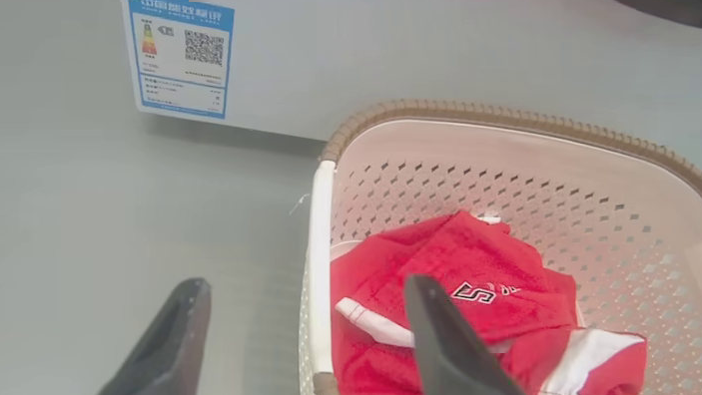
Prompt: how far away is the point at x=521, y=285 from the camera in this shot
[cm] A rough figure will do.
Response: 36

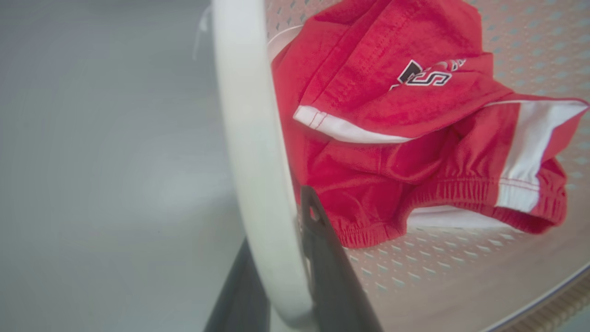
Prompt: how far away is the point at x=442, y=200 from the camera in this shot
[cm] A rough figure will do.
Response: 15

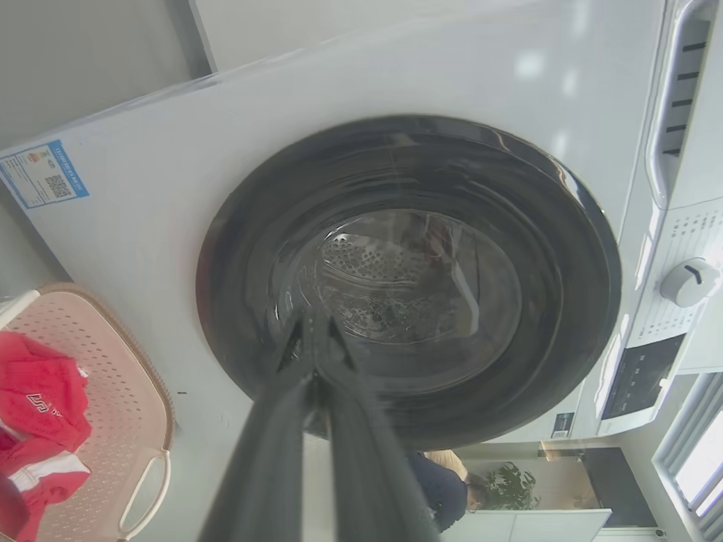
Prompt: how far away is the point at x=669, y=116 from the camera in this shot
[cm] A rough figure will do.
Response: 34

